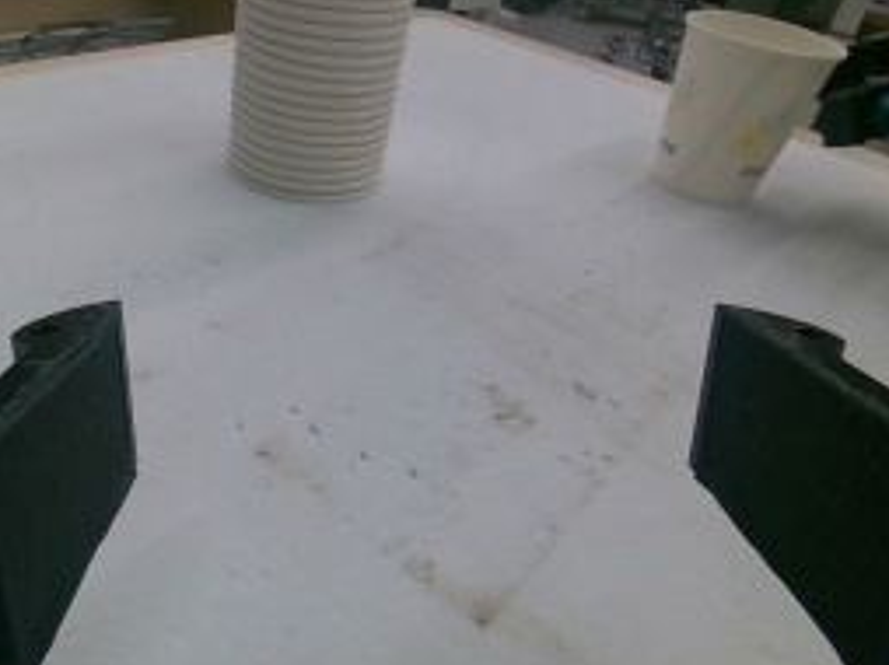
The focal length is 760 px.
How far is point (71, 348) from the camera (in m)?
0.089
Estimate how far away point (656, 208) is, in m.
0.379
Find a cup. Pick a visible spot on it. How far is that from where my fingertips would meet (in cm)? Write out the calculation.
Where the fingertips would meet: pixel (411, 389), depth ≈ 11.4 cm
Cup: pixel (757, 64), depth ≈ 34.1 cm
Forward = object depth - fingertip depth = 34.1 - 11.4 = 22.7 cm
Right of the fingertips ≈ 17.6 cm
Down from the fingertips ≈ -13.1 cm
Total distance = √(forward² + right² + down²) = √(22.7² + 17.6² + (-13.1)²) = 31.6 cm
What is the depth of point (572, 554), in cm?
18.9
